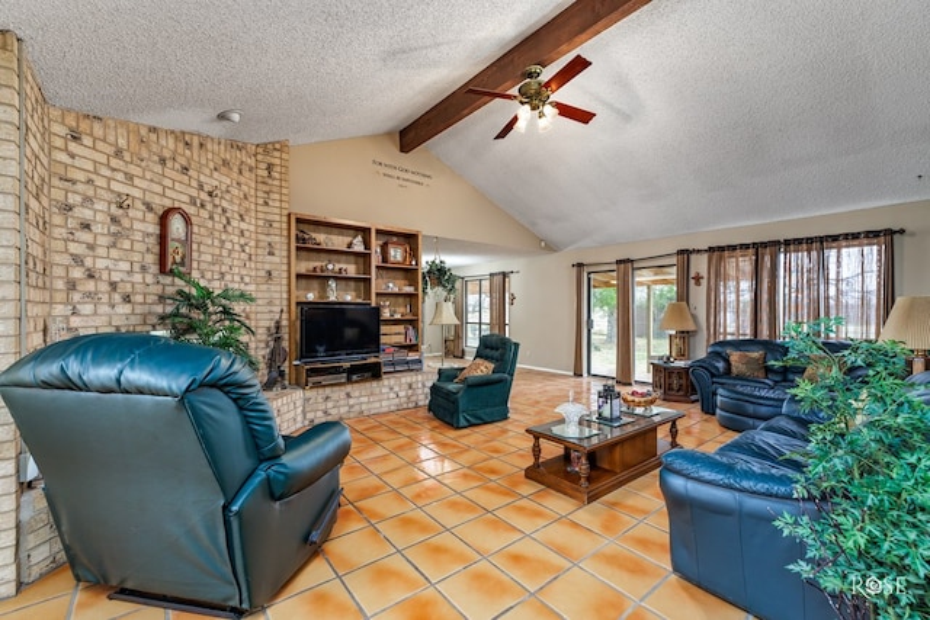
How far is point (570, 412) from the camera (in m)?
3.028
